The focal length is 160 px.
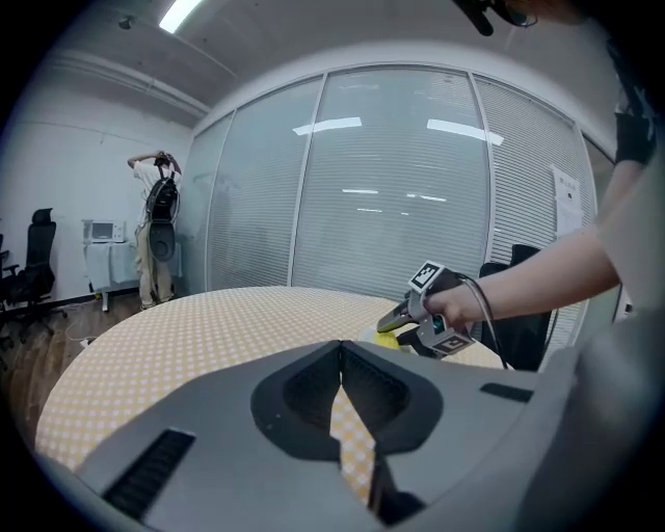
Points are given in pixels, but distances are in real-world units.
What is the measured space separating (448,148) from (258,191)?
1.25m

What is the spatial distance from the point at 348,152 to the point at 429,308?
3.051 feet

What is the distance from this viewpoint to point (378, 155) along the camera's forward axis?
74.7 centimetres

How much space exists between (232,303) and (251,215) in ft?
2.73

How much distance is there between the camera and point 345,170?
81.6cm

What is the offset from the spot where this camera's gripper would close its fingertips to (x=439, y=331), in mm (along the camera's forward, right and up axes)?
(94, 152, -49)

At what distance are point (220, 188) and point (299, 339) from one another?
1565 millimetres

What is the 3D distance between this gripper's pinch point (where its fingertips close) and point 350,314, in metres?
0.43

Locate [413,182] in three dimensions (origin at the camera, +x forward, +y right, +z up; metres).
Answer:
(0.706, 0.406, 0.431)

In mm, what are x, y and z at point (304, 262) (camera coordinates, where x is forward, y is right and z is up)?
(947, -179, 20)

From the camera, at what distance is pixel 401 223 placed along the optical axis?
749 mm

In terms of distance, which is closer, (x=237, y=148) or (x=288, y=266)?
(x=288, y=266)

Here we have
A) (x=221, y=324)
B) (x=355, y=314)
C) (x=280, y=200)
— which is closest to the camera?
(x=221, y=324)

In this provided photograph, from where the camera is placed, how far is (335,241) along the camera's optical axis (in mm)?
874

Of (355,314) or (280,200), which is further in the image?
(280,200)

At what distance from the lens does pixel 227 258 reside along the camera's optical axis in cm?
120.0

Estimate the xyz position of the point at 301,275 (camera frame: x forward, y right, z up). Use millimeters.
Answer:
(962, -202, -64)

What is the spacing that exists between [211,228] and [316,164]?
1169mm

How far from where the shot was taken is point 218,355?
23.5 centimetres

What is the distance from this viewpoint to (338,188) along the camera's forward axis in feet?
2.75

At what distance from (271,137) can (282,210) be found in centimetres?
64.2

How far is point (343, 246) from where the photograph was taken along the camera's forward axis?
33.92 inches

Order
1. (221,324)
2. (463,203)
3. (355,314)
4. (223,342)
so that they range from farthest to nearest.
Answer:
(463,203)
(355,314)
(221,324)
(223,342)

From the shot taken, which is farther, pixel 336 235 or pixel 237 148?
pixel 237 148

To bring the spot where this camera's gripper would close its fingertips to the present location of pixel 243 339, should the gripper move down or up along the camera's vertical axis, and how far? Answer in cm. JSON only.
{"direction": "down", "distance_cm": 11.2}

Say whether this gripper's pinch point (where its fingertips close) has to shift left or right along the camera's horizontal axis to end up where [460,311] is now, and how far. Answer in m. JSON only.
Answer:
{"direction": "right", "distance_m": 0.192}

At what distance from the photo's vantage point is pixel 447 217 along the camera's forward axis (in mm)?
668
